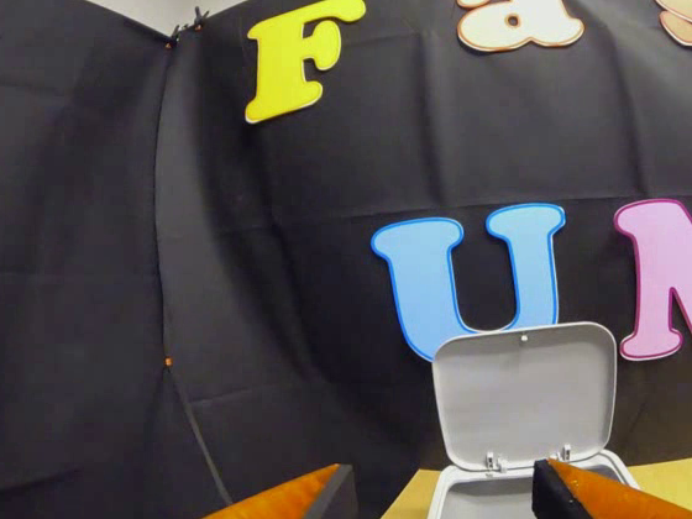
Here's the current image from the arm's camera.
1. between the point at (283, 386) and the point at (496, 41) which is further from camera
point at (283, 386)
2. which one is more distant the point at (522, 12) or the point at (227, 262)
point at (227, 262)
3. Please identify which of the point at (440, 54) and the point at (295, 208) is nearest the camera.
point at (440, 54)
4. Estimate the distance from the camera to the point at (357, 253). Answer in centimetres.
76.5
